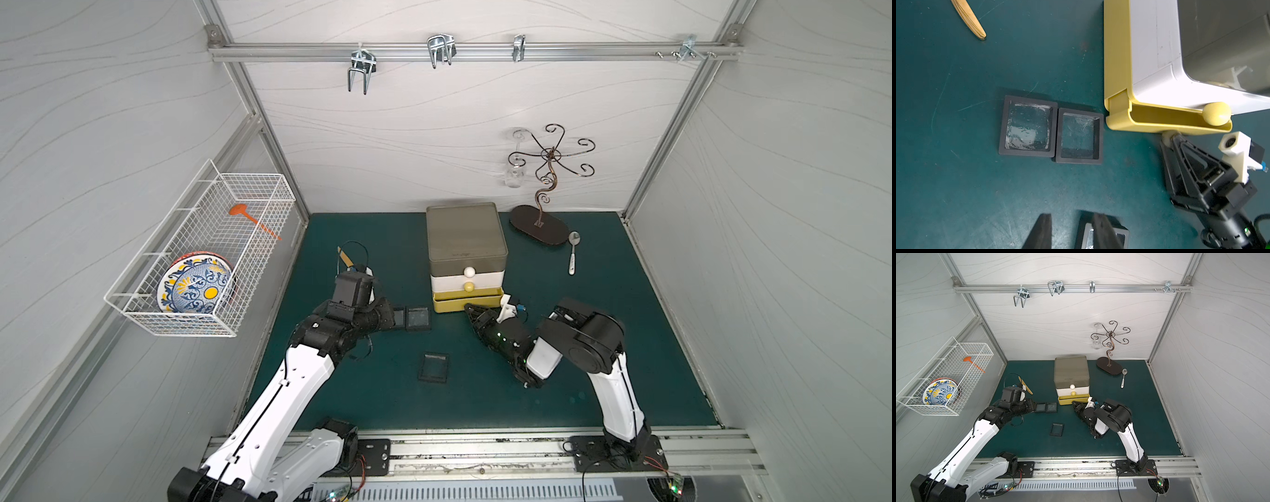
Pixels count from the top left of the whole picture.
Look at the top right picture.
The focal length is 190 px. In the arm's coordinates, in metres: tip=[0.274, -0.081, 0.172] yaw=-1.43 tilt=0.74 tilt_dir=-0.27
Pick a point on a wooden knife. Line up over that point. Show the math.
Wooden knife: at (954, 0)
Where the gripper would land: (1031, 186)
Error right in the picture ≈ -0.107 m
Error up in the picture ≈ 0.221 m
Picture right, in the arm's axes = (cos(yaw), sin(yaw)) = (cos(-1.43), sin(-1.43)) = (0.140, -0.990)
Picture up, in the arm's axes = (-sin(yaw), cos(yaw)) = (0.990, 0.140)
Move = error right × picture right + error up × picture up = -0.107 × (0.140, -0.990) + 0.221 × (0.990, 0.140) = (0.204, 0.137) m
New position = tip + move = (0.274, -0.081) + (0.204, 0.137) = (0.478, 0.056) m
Distance to move = √(0.204² + 0.137²) = 0.246 m
Lined up before the move (within 0.02 m)? 0.246 ≥ 0.02, so no
